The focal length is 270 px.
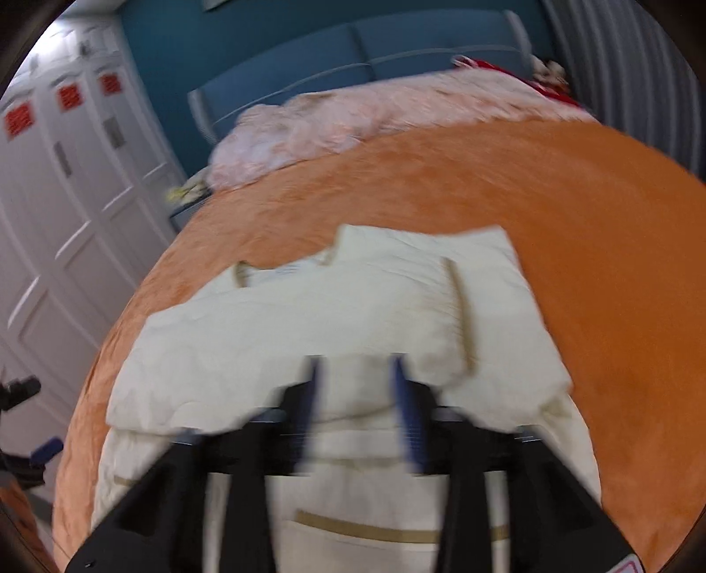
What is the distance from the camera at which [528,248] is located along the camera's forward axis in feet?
0.868

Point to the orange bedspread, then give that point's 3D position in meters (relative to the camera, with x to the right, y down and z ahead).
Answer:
[574,229], at (0.281, -0.086, 0.261)

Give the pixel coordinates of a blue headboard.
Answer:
(331,57)

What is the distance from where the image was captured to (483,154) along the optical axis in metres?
0.499

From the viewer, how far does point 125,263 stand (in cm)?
100.1

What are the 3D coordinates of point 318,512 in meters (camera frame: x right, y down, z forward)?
(-0.027, 0.153, 0.146)

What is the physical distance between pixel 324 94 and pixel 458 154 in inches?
29.49

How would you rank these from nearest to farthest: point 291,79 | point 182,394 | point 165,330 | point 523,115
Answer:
point 182,394, point 165,330, point 523,115, point 291,79

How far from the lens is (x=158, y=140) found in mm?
1223

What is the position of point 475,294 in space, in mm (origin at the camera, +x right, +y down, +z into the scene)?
(111, -2, 237)

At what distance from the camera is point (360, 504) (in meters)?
0.144

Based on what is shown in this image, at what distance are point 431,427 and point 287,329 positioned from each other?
196mm

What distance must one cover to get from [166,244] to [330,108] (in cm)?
120.8

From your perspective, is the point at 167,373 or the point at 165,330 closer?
the point at 167,373

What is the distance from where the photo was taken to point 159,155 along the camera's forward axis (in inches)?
49.28

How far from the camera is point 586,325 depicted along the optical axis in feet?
0.584

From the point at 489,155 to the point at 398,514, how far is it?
2.068ft

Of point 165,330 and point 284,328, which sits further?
point 165,330

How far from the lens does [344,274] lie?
282 millimetres
